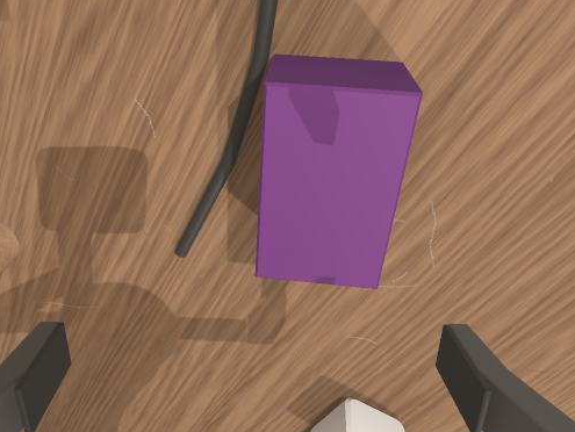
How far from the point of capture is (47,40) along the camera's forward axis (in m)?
0.18

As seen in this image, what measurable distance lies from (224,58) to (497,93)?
0.356ft

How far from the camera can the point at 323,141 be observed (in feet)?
0.51

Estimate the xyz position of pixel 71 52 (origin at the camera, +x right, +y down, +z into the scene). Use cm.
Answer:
(-9.0, -6.8, 18.5)

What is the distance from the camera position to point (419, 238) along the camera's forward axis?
0.730ft

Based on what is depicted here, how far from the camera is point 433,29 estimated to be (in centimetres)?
17.5

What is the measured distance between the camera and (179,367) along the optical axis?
0.926 ft

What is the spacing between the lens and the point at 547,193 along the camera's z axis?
20.7 cm

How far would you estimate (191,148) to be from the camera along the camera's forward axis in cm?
20.5

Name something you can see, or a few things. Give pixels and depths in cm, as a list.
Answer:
- block (331, 166): 15.9 cm

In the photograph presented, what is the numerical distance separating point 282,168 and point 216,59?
59 mm

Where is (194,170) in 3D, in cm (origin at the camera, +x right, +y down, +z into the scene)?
(-4.3, -2.1, 21.0)

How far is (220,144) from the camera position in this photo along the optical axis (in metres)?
0.20
